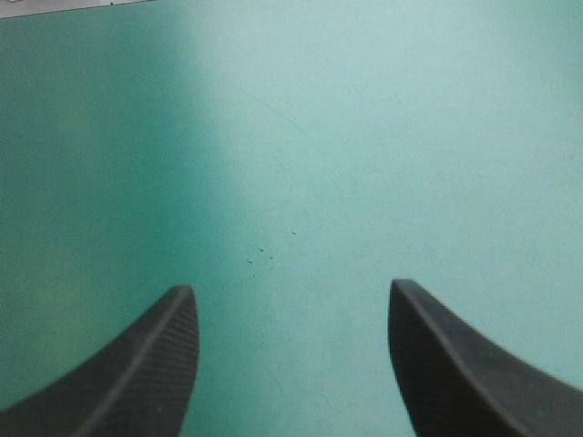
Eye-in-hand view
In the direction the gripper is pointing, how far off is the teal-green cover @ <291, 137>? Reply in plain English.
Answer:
Roughly 12.3 in.
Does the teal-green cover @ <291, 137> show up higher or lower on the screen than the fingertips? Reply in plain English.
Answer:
In the camera image, the teal-green cover @ <291, 137> appears higher than the fingertips.
